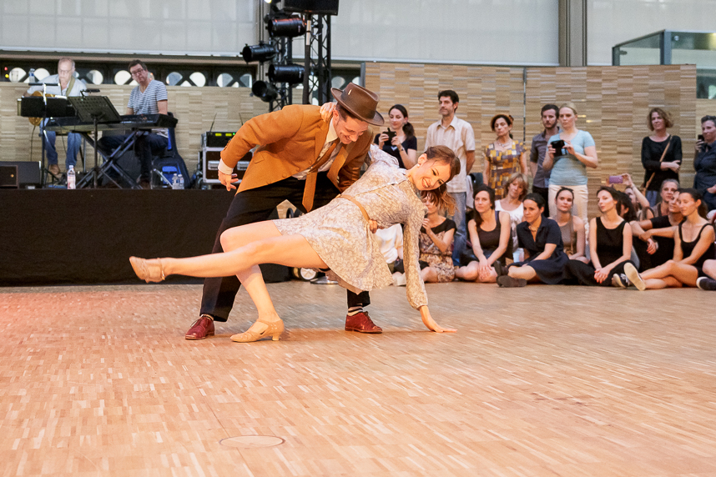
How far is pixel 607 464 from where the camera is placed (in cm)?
185

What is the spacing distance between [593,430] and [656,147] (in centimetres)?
625

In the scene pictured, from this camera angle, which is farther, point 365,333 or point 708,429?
point 365,333

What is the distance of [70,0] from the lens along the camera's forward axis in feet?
41.4

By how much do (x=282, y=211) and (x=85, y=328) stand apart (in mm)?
3283

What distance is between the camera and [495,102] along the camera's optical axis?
32.8 ft

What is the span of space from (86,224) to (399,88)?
4.12 metres

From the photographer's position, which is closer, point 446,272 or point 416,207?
point 416,207

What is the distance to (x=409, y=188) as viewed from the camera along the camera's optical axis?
3.91 metres

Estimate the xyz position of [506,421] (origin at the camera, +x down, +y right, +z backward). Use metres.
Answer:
(0.44, 0.36, -2.25)

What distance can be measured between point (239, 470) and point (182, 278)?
5.64 meters

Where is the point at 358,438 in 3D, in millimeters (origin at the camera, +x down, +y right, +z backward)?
(442, 2, -2098)

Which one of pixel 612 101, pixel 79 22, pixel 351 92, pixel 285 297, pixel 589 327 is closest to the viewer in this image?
pixel 351 92

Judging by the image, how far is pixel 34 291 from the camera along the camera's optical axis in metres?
6.40

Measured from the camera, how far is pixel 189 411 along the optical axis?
7.92ft

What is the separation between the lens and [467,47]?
13.3 meters

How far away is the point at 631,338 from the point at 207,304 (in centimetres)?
178

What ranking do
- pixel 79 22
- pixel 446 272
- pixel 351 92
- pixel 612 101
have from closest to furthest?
pixel 351 92
pixel 446 272
pixel 612 101
pixel 79 22

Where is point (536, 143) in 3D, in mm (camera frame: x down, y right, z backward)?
(-834, 1569, -8225)

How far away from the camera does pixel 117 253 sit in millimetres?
6789

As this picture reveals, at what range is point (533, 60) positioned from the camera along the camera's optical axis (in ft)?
43.9

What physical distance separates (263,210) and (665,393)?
191cm

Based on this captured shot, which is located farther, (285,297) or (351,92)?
(285,297)
